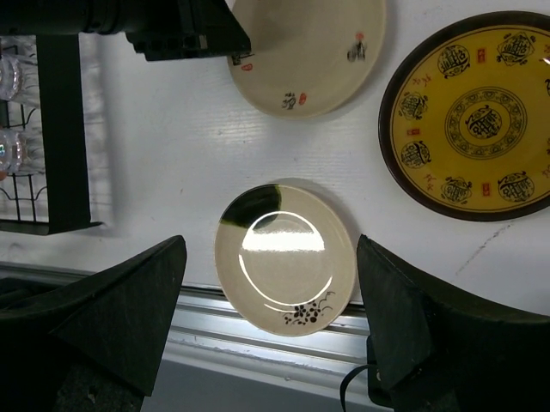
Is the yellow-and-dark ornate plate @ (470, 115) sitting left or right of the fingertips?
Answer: Right!
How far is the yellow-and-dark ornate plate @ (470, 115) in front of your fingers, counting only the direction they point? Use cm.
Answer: 14.0 centimeters in the pointing direction.
